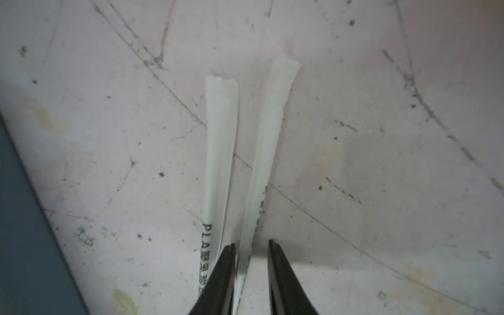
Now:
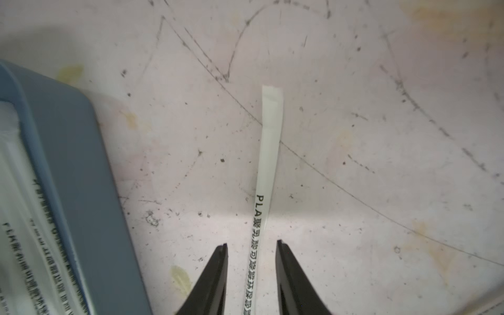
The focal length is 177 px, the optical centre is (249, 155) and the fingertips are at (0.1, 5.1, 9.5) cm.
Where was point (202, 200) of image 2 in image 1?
[141, 220]
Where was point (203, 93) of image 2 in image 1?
[130, 84]
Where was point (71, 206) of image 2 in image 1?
out of view
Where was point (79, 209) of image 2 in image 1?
out of view
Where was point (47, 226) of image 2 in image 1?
out of view
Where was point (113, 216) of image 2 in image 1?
[39, 232]
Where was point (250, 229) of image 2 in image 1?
[199, 260]
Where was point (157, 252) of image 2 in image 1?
[96, 273]
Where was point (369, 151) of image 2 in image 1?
[356, 174]
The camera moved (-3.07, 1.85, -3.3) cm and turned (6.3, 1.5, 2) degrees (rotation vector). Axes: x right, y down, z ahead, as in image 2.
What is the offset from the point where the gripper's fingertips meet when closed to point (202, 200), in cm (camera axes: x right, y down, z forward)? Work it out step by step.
In image 1: (141, 220)
Lens distortion: small
With the camera's turn undone = (141, 220) rotated by (-6.3, -1.5, -2) degrees = (132, 249)
Shift in x = 132 - 202 = -70 px
Pixels from centre = 132 - 249 = -117 px
Depth = (focal length * move right - pixels from centre * move ahead) / shift = (177 * (-3.07) - (-117) * (-3.3)) / (-70) = (-543.39 - 386.1) / (-70) = -929.49 / (-70) = 13.3 cm
Right of the camera ≈ -3.5 cm
Down from the camera ≈ 3.2 cm
From the fingertips = (right, down, depth) - fingertips = (-3.5, 3.2, 13.3) - (0.1, 5.1, 9.5) = (-3.6, -1.9, 3.8) cm
Between the fingers? no
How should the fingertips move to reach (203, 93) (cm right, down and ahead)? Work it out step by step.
In image 1: (130, 84)
Lens distortion: small
With the camera's turn undone = (130, 84) rotated by (-6.3, -1.5, -2) degrees = (126, 109)
Shift in x = 126 - 203 = -77 px
Pixels from centre = 126 - 249 = -123 px
Depth = (focal length * move right - pixels from centre * move ahead) / shift = (177 * (-3.07) - (-123) * (-3.3)) / (-77) = (-543.39 - 405.9) / (-77) = -949.29 / (-77) = 12.3 cm
Right of the camera ≈ -3.2 cm
Down from the camera ≈ -4.0 cm
From the fingertips = (right, down, depth) - fingertips = (-3.2, -4.0, 12.3) - (0.1, 5.1, 9.5) = (-3.3, -9.1, 2.8) cm
Between the fingers? no
